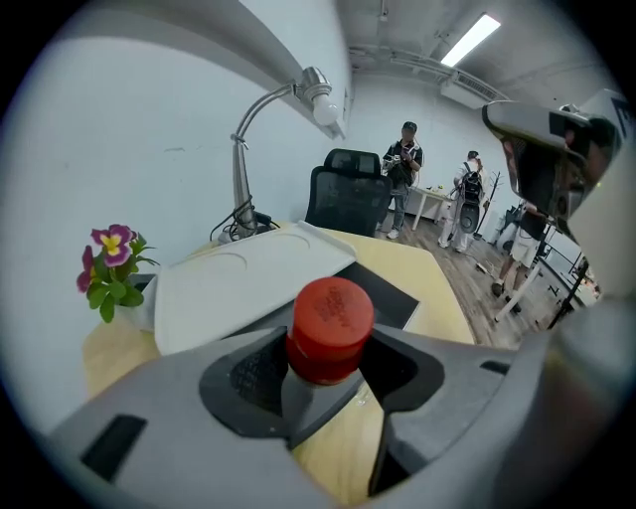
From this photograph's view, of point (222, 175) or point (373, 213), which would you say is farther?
point (373, 213)

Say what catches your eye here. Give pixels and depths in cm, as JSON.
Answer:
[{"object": "small bottle", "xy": [329, 316], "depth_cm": 6.3}]

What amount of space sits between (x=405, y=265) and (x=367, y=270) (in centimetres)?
21.3

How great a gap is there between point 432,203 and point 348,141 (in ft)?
7.998

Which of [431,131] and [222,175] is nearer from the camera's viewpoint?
[222,175]

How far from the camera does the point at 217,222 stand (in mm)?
574

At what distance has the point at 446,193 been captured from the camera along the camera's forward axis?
9.335 feet

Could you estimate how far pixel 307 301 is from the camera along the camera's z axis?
0.066m

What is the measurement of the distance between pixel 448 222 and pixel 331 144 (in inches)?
94.19

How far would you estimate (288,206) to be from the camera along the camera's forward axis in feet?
4.122

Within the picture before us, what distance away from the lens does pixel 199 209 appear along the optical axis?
18.60 inches

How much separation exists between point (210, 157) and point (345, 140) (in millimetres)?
3424

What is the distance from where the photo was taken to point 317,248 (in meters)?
0.240

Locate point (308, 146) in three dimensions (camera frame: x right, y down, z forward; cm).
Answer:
(-10.8, -110.7, 136.6)

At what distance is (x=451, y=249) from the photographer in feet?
6.831

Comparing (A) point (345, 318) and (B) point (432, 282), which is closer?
(A) point (345, 318)

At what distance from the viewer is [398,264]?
360 millimetres

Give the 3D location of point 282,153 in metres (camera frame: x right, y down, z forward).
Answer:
(-0.262, -0.721, 0.954)
